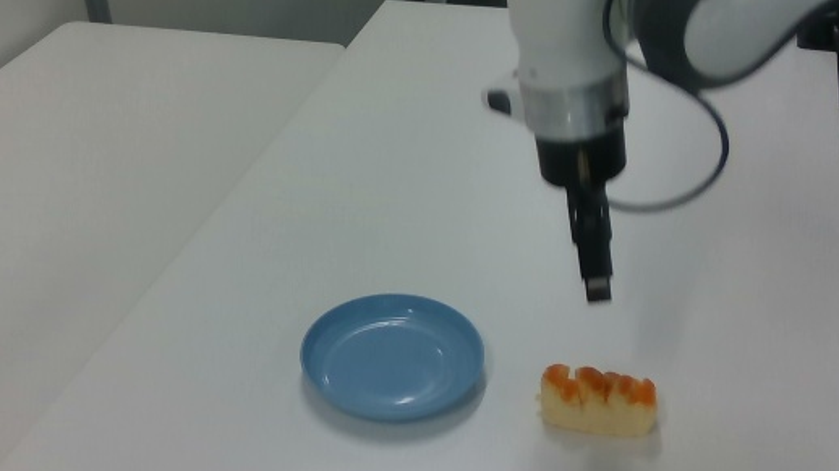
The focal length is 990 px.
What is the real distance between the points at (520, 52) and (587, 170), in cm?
11.7
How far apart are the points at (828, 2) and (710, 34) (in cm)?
8.8
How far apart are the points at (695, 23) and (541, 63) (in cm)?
14.3
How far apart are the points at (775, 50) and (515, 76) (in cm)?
21.4
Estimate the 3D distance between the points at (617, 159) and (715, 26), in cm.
19.0
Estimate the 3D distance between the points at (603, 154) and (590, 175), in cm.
2.1
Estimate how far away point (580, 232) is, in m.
0.845
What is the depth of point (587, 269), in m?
0.864
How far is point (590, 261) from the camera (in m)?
0.872
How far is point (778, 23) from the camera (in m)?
0.681
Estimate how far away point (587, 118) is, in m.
0.809
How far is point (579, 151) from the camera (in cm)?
84.0
